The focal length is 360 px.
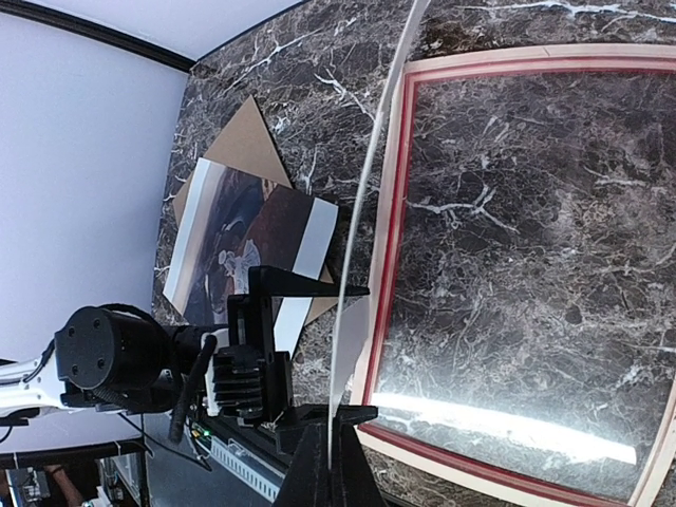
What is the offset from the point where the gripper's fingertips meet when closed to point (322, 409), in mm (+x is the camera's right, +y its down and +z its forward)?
(-5, 74, 182)

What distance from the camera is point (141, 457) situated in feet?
2.64

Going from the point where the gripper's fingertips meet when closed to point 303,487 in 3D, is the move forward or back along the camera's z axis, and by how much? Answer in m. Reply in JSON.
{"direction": "back", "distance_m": 0.031}

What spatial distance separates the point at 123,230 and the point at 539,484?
89.0 centimetres

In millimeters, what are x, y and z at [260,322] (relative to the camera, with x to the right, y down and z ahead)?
(-47, 47, 245)

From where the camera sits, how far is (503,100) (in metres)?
0.32

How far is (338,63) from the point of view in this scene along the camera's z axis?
46.5cm

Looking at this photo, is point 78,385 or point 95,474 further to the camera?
point 95,474

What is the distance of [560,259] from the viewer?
0.28 meters

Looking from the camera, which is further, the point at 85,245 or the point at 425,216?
the point at 85,245

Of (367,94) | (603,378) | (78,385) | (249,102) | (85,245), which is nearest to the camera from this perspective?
(78,385)

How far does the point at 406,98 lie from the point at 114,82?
2.346ft

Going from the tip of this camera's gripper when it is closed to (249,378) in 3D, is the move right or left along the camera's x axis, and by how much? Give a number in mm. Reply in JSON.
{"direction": "left", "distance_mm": 39}

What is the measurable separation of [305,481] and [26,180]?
2.743 feet

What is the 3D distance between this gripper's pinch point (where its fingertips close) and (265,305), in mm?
170

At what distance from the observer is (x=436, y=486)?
1.056 ft

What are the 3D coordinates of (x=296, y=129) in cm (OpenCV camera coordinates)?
(-4.7, -18.2, 50.6)

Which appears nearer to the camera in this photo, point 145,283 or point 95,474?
point 145,283

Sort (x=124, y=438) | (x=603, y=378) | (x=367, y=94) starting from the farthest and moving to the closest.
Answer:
(x=124, y=438), (x=367, y=94), (x=603, y=378)

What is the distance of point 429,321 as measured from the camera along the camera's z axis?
1.159 ft

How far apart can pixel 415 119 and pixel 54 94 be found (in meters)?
0.76

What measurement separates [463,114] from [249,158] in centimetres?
34.8

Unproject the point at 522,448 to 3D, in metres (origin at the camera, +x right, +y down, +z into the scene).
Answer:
(0.183, 0.183, 0.274)

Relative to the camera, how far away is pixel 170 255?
730mm

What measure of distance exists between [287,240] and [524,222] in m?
0.30

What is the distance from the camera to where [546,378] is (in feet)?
0.89

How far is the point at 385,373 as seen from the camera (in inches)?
14.95
